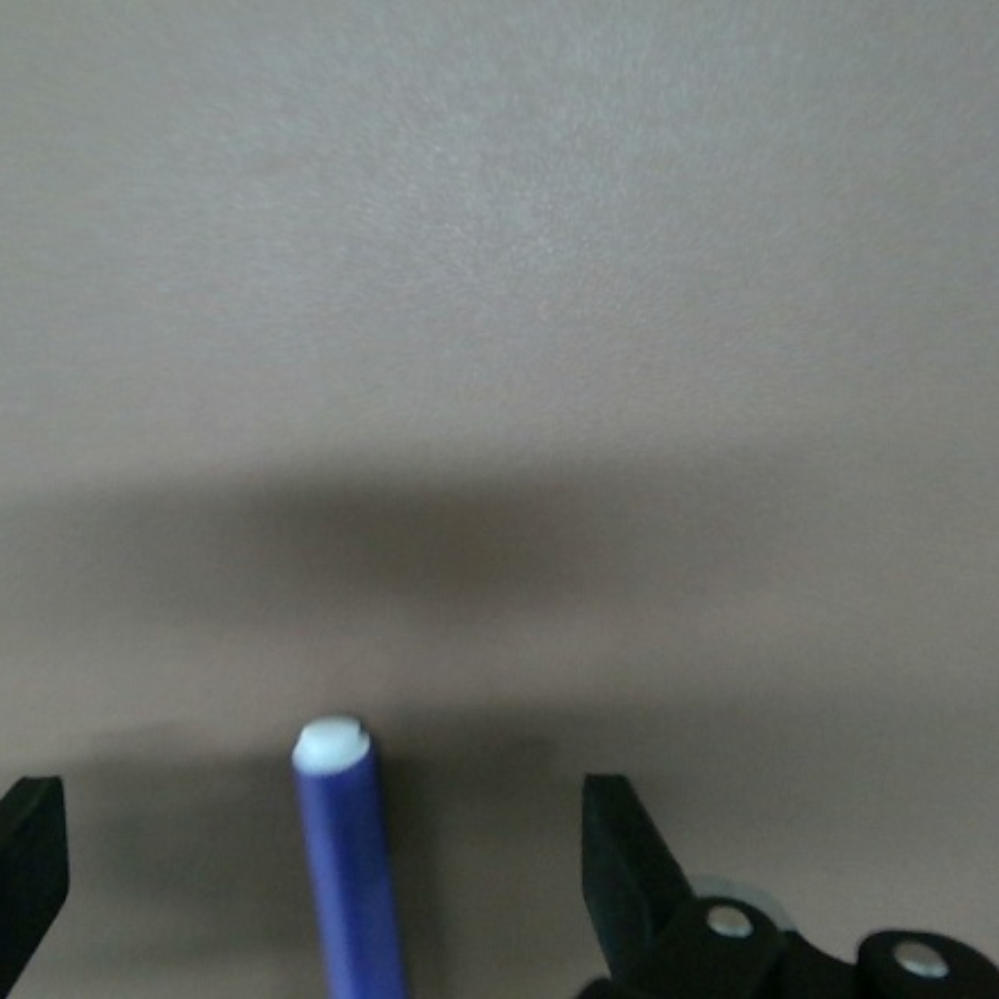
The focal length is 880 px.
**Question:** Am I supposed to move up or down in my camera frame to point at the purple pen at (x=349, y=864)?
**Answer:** down

